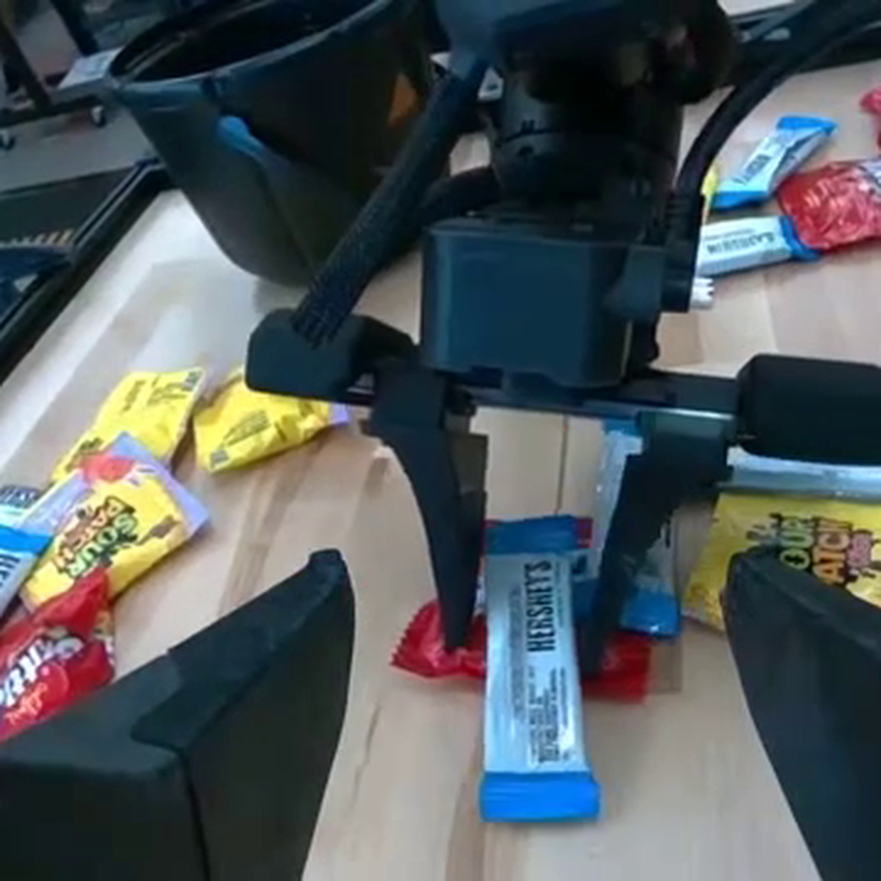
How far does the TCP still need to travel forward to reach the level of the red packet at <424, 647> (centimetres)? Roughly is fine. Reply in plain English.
The fingertips would draw level with the red packet at <424, 647> after a forward move of 13 cm.

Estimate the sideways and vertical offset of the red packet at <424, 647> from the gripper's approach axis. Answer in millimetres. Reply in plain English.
To center the red packet at <424, 647> on the tool axis, the gripper moves 26 mm to the left and 97 mm down.

